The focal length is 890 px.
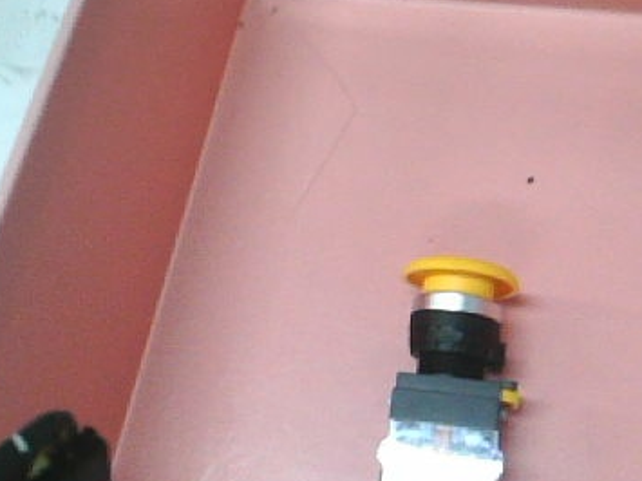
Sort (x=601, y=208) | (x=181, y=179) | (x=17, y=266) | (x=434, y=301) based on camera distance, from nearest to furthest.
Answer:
(x=17, y=266)
(x=434, y=301)
(x=601, y=208)
(x=181, y=179)

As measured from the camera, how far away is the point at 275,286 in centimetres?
32.6

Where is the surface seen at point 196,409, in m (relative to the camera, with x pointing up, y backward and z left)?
(-0.058, -0.312, 0.043)

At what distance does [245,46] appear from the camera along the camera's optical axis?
1.215 feet

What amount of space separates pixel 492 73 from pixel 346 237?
89 millimetres

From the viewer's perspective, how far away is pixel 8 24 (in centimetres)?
39.3

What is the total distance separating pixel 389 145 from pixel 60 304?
0.136m

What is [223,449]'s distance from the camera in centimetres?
30.5

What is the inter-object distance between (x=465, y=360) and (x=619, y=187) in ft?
0.323

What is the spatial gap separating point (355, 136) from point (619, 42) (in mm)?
111

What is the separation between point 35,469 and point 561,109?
0.277 m

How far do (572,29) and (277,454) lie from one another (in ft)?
0.656

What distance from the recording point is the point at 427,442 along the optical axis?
26.5cm

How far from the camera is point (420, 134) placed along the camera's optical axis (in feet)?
1.118

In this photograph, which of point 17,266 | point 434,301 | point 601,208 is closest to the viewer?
point 17,266

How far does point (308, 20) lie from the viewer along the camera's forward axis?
1.216 ft

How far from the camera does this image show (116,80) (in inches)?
11.46

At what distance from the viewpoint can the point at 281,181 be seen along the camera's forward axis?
0.342 metres

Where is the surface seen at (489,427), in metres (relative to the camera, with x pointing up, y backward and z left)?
(-0.056, -0.263, -0.050)

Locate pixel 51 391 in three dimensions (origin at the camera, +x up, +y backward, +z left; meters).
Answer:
(-0.045, -0.275, 0.080)

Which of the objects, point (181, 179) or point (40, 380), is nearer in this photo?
point (40, 380)

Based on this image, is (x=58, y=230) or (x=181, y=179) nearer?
(x=58, y=230)

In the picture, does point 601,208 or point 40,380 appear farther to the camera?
point 601,208
